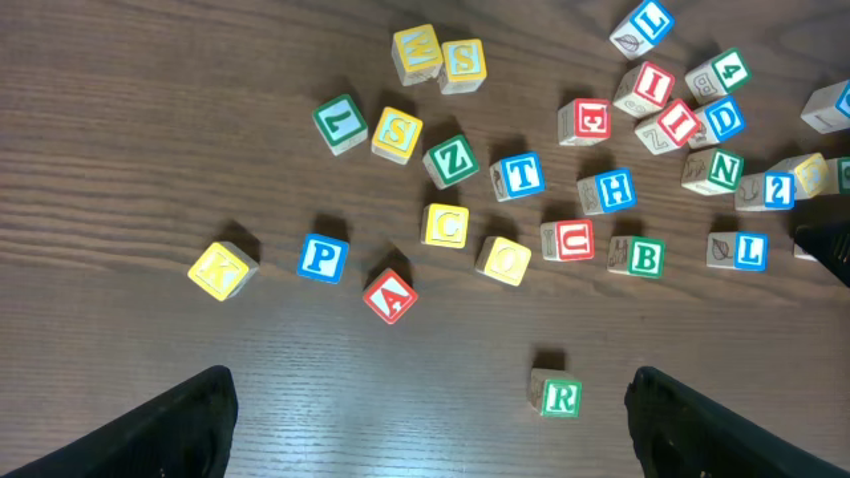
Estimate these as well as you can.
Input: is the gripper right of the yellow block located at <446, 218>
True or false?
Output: False.
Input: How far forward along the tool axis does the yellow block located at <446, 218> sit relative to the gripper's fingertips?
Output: 8.8 in.
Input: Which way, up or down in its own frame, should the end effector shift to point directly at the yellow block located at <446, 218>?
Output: Down.
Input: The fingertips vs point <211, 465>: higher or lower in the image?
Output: Higher.
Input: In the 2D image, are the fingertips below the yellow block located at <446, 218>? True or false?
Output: True.
